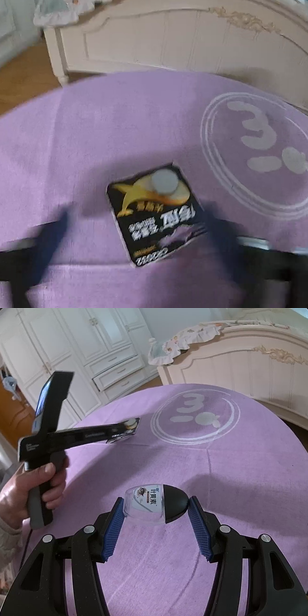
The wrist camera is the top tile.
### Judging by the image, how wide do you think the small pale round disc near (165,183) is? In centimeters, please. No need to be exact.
My estimate is 2 cm.

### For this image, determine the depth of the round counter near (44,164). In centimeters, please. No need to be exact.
Looks like 14 cm.

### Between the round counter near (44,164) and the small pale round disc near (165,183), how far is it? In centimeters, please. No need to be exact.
9 cm or so.

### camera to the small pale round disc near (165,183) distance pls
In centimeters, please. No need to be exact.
It's 14 cm away.

